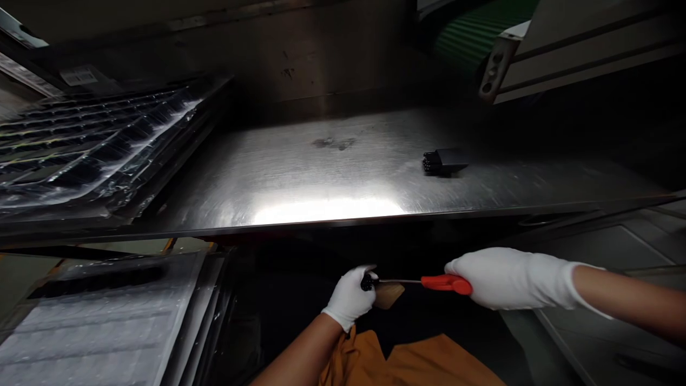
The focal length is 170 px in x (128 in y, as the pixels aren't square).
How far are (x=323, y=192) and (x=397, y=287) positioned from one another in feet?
1.285

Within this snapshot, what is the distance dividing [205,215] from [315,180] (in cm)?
19.4

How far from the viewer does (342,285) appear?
1.125ft

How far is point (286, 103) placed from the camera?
49.8 centimetres

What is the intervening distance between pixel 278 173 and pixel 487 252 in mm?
357

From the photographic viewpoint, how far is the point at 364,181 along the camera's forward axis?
0.283 m

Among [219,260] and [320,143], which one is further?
[219,260]

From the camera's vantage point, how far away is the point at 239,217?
0.257 m

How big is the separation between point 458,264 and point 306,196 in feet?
0.823

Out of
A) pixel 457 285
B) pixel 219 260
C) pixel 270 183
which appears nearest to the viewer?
pixel 457 285

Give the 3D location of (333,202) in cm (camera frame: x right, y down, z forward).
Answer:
(-1.5, 1.8, 26.0)

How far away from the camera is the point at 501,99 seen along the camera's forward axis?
23.5 cm

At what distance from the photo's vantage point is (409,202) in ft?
0.815

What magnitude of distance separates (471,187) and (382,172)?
0.128 m

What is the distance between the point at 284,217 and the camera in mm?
249

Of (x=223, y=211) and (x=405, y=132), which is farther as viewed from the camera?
(x=405, y=132)

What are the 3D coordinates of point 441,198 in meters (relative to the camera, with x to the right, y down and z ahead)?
(0.137, 0.010, 0.251)

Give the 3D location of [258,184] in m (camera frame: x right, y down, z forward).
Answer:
(-0.154, -0.020, 0.301)

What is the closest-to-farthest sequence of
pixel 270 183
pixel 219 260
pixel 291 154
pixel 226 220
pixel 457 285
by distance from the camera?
pixel 457 285
pixel 226 220
pixel 270 183
pixel 291 154
pixel 219 260

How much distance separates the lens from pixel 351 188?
0.905 ft

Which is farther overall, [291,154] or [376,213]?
[291,154]

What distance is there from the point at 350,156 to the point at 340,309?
0.366m

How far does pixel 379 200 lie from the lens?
0.255 metres
